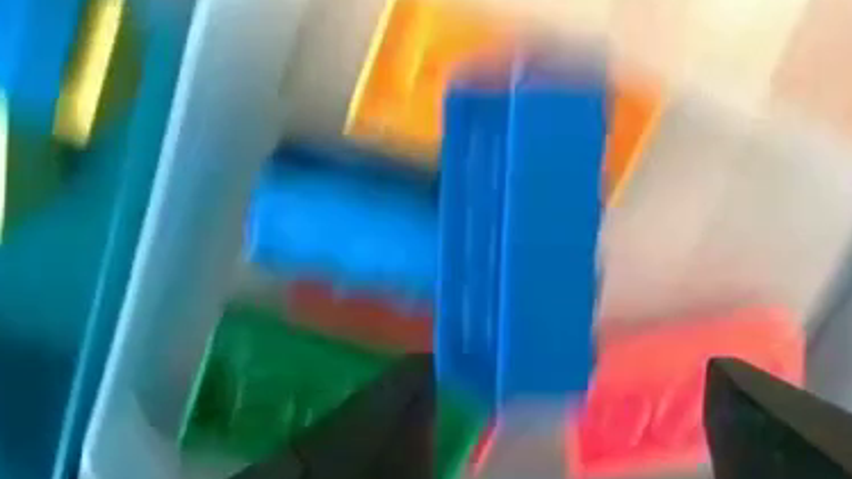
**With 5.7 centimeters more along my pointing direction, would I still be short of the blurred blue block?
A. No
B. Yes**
A. No

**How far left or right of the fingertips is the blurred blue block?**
0.4 centimeters left

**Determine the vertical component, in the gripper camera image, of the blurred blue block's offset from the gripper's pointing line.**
1.6 centimeters up

